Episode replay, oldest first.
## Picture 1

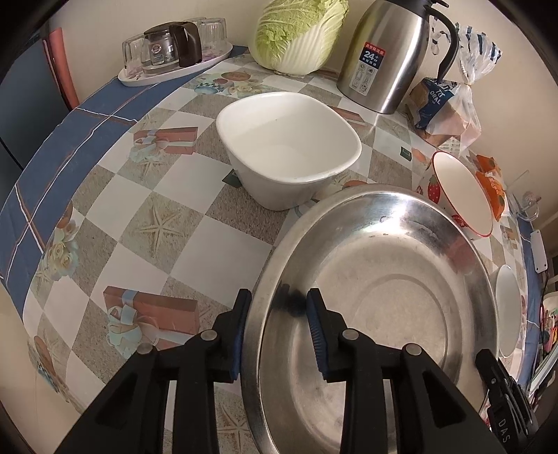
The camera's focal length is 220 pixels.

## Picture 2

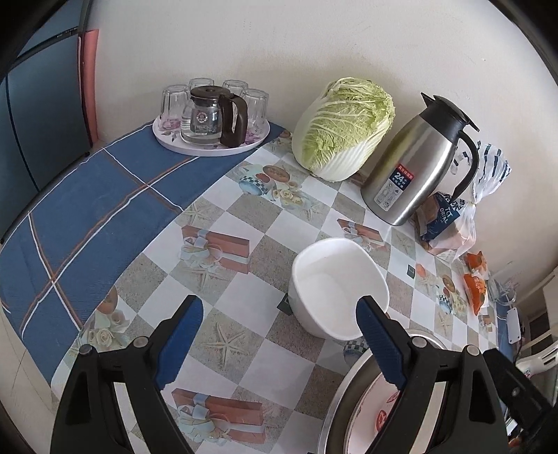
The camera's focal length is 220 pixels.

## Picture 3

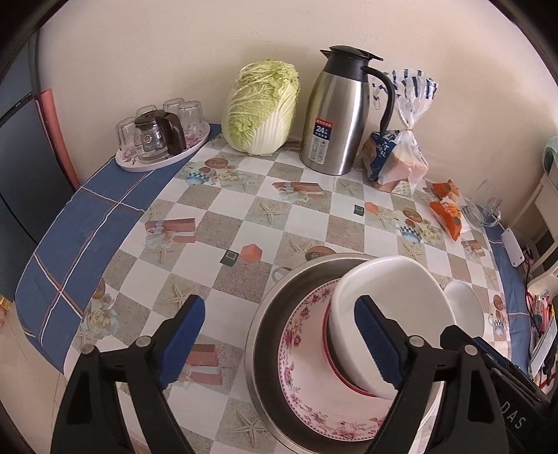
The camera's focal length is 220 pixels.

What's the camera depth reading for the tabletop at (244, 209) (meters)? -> Maybe 0.35 metres.
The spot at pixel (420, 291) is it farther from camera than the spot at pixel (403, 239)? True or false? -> False.
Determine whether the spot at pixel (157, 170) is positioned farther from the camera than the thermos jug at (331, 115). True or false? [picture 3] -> True.
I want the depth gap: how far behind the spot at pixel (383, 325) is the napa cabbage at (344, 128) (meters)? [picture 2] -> 0.21 metres, approximately.
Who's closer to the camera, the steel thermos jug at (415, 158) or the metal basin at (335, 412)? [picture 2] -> The metal basin, it seems.
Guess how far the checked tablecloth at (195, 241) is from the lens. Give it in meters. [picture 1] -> Looks like 0.17 metres.
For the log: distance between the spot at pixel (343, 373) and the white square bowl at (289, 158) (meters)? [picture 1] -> Around 0.21 metres, point to point.
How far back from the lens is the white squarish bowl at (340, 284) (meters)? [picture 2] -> The depth is 0.27 metres.
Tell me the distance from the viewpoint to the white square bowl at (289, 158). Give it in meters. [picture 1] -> 0.22 metres, roughly.
